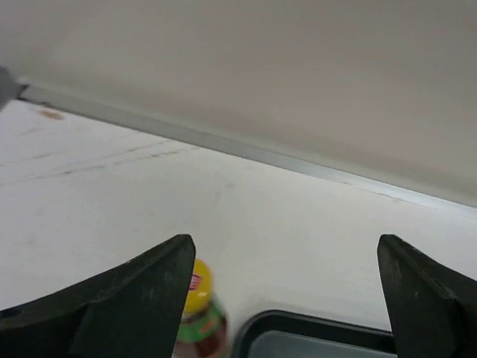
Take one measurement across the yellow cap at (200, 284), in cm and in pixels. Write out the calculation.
Real size ≈ 2.7 cm
Opposite edges: (194, 312), (205, 265)
Size in pixels = √((205 − 194)² + (312 − 265)²) = 48 px
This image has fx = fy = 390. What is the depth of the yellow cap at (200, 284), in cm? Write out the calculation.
Distance from the camera = focal length × real size ÷ size in pixels = 390 × 2.7 ÷ 48 = 21.9 cm
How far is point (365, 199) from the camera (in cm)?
49.7
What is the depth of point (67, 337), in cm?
7.1
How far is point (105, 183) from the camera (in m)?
0.448
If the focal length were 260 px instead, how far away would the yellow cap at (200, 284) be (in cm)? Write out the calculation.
Distance from the camera = focal length × real size ÷ size in pixels = 260 × 2.7 ÷ 48 = 14.6 cm
